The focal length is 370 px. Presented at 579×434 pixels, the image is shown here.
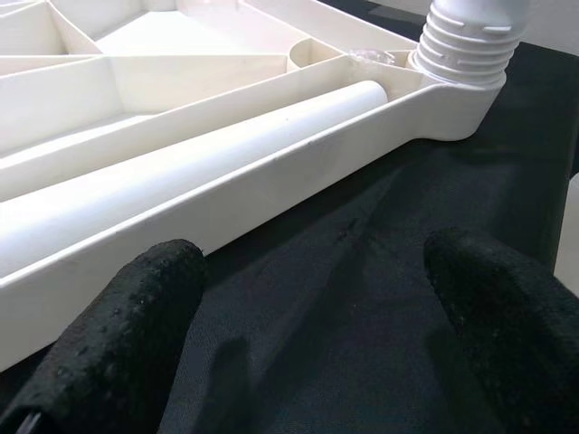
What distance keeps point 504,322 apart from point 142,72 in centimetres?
24.1

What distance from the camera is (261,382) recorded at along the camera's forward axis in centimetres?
13.8

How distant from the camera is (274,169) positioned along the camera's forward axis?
0.162 metres

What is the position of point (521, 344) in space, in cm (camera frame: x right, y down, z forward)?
(4.1, 2.3, 6.5)

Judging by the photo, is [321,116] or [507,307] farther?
[321,116]

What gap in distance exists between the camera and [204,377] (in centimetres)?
13.9

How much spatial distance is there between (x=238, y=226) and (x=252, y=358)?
0.059 m

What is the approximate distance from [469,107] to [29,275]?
0.780ft

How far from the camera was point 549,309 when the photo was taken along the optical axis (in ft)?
0.203

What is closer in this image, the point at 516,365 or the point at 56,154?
the point at 516,365

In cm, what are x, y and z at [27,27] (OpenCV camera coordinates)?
(-18.5, -13.2, 25.7)

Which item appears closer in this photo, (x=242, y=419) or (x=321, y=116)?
(x=242, y=419)

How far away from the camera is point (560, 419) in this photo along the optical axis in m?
0.057

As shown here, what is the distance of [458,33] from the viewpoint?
0.664 ft

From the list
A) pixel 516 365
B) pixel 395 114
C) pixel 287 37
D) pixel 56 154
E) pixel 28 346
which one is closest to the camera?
pixel 516 365

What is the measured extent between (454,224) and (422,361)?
0.084 metres

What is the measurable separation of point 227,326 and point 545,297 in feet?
0.390

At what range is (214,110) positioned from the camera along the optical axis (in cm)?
19.7

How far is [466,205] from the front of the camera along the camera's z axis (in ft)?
0.693

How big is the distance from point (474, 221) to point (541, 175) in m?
0.071

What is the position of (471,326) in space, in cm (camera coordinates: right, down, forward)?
(3.9, 2.4, 8.0)

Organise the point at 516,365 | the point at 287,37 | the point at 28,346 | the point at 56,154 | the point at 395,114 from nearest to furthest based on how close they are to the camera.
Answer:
the point at 516,365 < the point at 28,346 < the point at 56,154 < the point at 395,114 < the point at 287,37

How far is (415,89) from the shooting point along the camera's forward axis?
0.766 ft
